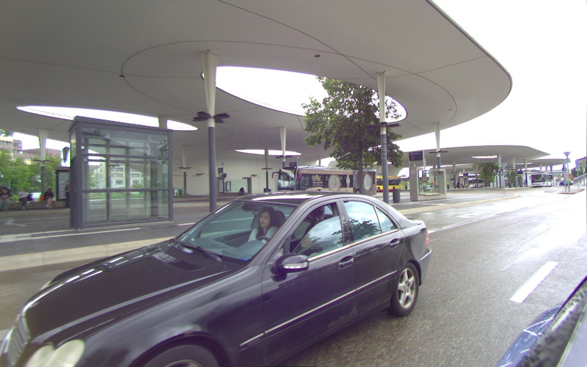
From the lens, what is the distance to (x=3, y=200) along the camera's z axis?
17.4 m

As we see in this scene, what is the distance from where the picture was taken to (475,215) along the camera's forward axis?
518 inches

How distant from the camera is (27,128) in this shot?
26.8 metres

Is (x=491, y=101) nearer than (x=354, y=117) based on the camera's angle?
No

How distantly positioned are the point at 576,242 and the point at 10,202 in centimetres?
2539

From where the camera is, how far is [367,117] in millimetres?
19632

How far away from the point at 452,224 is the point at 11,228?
575 inches

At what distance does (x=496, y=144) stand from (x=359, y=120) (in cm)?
4449

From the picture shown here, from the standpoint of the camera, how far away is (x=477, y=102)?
2386 centimetres

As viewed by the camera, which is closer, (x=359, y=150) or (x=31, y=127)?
(x=359, y=150)

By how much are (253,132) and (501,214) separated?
77.8 feet

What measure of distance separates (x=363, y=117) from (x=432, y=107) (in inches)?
289

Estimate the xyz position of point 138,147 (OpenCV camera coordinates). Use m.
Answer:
(-5.78, -1.19, 11.65)

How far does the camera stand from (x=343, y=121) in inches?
907

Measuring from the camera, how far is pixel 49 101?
1966cm

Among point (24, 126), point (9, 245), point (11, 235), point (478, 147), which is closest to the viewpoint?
point (9, 245)

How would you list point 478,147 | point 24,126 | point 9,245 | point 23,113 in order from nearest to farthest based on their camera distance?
point 9,245 → point 23,113 → point 24,126 → point 478,147

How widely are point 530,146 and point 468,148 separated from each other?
13304mm

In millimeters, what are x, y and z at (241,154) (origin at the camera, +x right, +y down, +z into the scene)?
(-8273, -4247, 52040)

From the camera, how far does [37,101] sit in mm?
19460

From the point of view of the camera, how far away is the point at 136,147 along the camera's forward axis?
38.0 feet

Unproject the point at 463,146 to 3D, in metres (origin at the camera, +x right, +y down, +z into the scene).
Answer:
(30.18, -5.68, 52.82)
